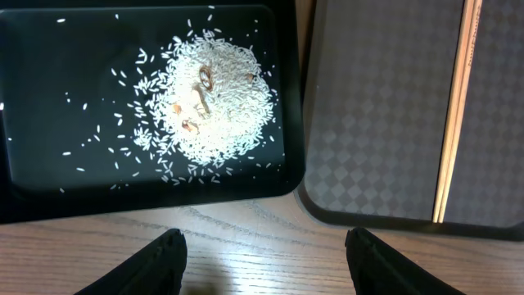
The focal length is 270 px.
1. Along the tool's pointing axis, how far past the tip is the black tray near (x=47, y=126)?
roughly 15.3 centimetres
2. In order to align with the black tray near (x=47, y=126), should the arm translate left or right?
left
